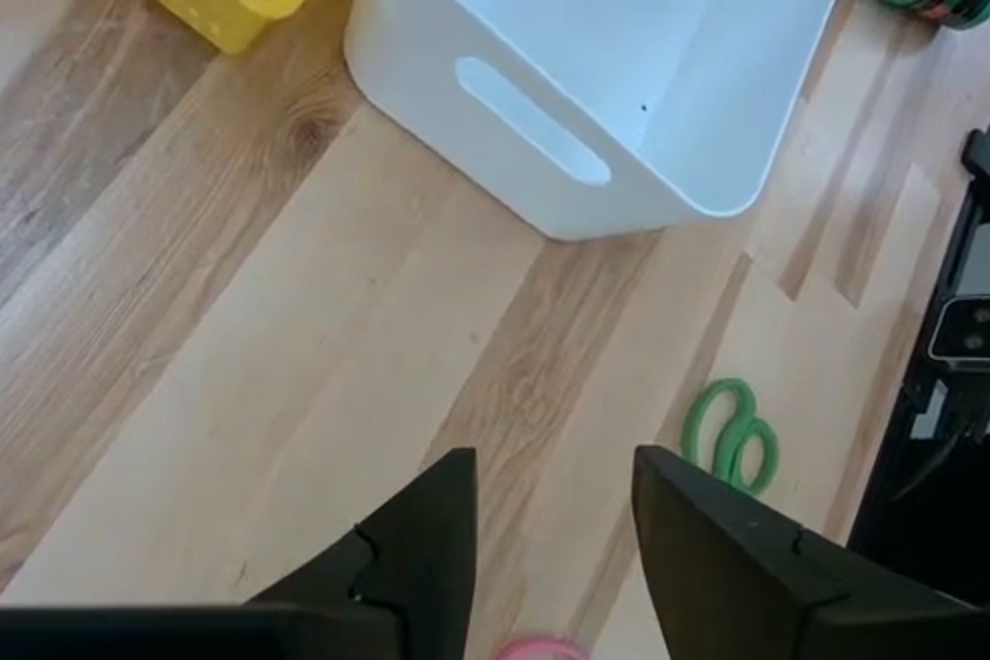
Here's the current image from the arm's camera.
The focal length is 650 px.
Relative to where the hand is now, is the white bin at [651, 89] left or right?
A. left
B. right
B.

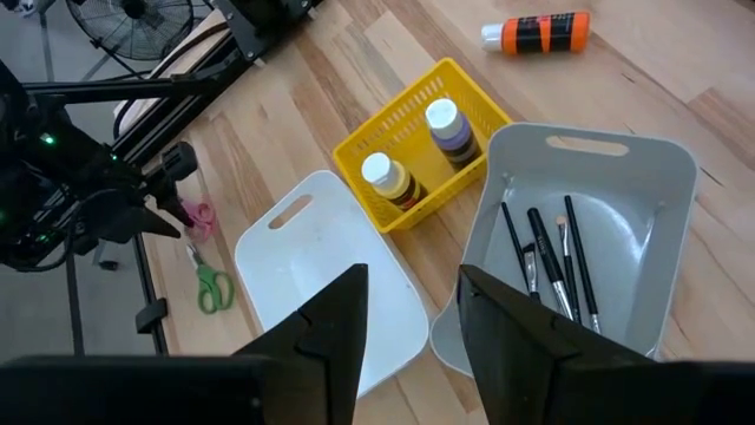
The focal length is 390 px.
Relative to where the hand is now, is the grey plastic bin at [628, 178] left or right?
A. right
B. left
A.

